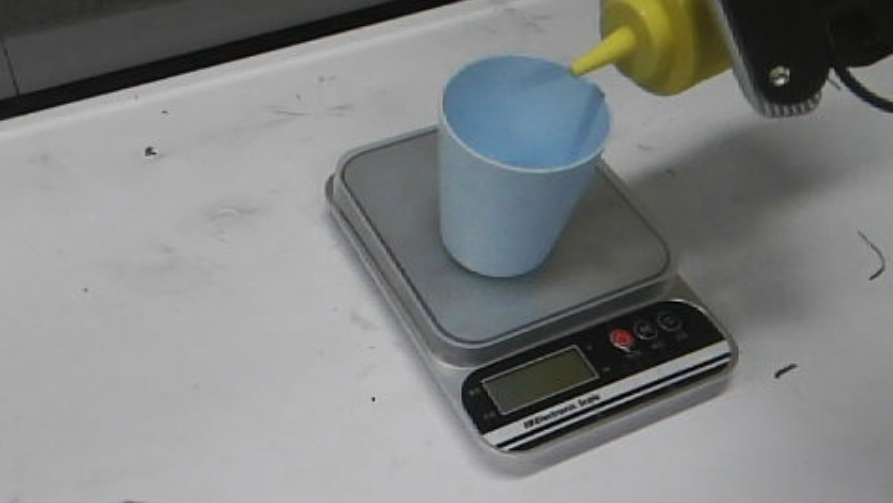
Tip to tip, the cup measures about 99 millimeters.
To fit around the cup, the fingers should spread 68 millimeters.
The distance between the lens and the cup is 444 millimeters.
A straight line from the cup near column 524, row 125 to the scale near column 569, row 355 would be 113 millimeters long.
